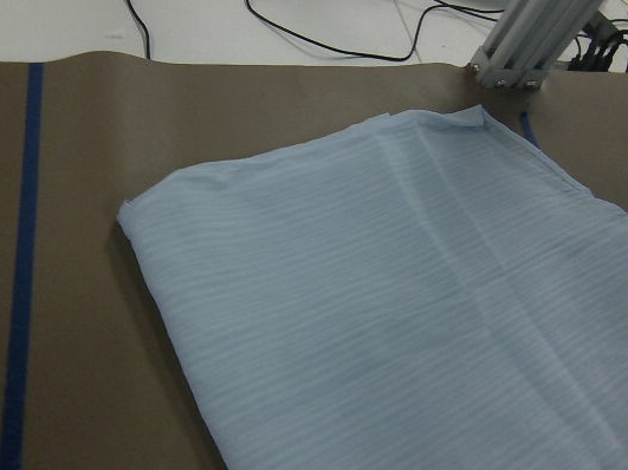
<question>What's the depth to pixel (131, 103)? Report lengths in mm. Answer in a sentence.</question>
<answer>Pixel (131, 103) appears at a camera distance of 398 millimetres.</answer>
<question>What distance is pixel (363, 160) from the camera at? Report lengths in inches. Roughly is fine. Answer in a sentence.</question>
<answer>The estimated depth of pixel (363, 160) from the camera is 16 inches.</answer>
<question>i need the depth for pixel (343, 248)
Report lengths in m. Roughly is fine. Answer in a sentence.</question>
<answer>The z-distance from the camera to pixel (343, 248) is 0.38 metres.</answer>
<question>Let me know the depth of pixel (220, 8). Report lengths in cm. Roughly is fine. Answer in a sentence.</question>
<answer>Pixel (220, 8) is at a depth of 64 centimetres.</answer>
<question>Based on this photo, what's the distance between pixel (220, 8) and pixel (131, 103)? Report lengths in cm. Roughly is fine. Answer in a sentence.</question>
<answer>The actual distance between pixel (220, 8) and pixel (131, 103) is close to 29 centimetres.</answer>
